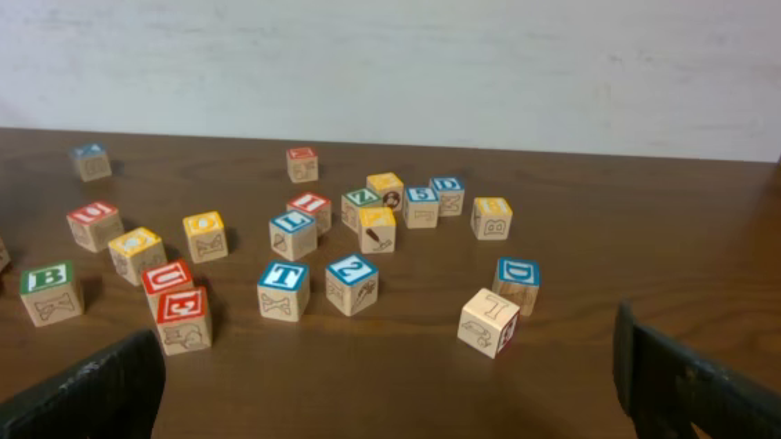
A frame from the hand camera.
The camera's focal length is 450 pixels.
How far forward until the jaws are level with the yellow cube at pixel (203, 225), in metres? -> 0.265 m.
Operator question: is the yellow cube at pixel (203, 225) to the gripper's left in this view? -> Yes.
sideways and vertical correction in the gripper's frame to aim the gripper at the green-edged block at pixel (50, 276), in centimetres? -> 23.8 cm to the left, 10.4 cm down.
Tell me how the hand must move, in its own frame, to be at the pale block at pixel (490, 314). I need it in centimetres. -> 7.0 cm to the right, 12.1 cm down, 17.7 cm forward.
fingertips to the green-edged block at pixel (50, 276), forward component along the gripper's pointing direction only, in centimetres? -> 19.2 cm.
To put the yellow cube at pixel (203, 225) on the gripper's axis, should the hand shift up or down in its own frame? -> Down.
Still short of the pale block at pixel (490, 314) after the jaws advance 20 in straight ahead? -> No.
